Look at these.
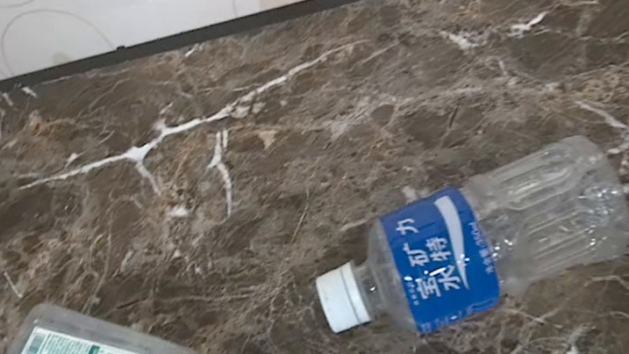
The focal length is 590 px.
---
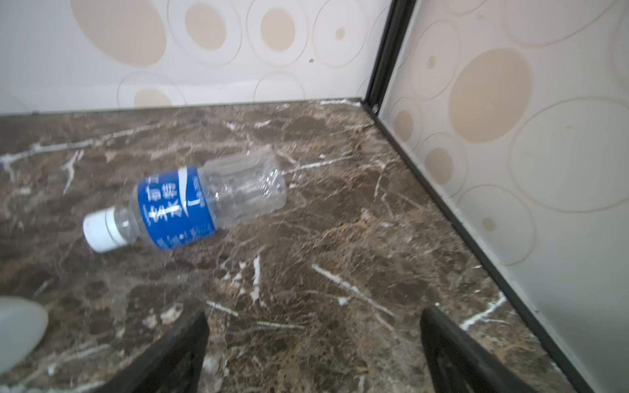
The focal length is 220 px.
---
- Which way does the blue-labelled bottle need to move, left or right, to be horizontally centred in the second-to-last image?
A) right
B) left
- B)
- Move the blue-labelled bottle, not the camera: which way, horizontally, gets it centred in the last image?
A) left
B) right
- B)
